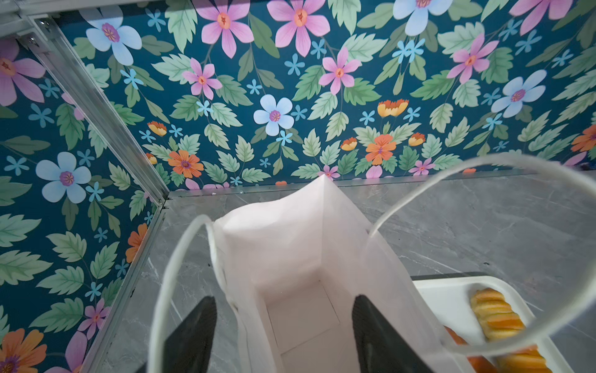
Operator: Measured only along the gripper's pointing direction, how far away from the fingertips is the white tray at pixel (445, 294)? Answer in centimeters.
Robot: About 18.2 centimeters
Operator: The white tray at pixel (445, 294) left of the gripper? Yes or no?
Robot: No
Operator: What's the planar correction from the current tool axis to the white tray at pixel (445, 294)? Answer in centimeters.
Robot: 28.1 centimeters right, 22.6 centimeters down
